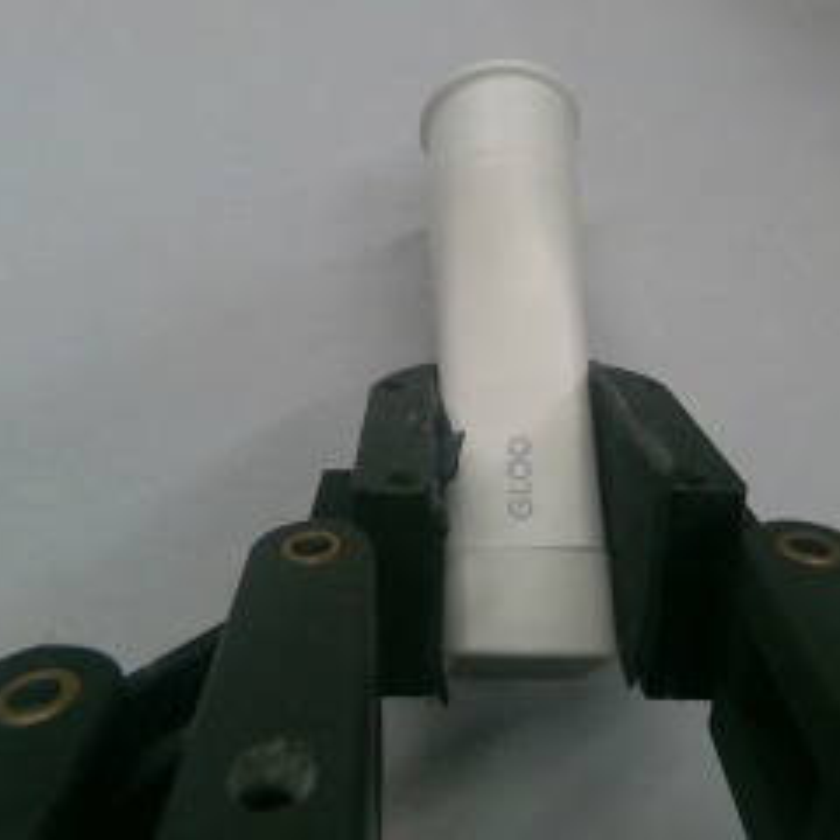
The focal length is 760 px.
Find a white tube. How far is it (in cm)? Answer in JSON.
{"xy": [530, 624], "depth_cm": 7.8}
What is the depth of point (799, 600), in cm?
6.3
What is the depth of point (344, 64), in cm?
16.5
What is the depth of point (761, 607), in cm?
6.5
